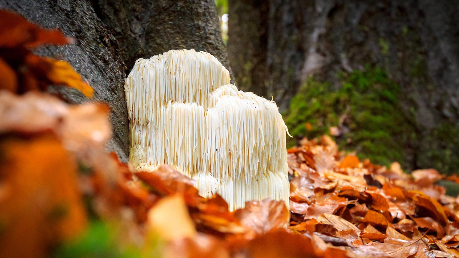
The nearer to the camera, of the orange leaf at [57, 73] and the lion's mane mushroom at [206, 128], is the orange leaf.
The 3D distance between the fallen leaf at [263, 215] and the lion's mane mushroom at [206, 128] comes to 0.157 m.
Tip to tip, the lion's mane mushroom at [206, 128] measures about 0.275 m.
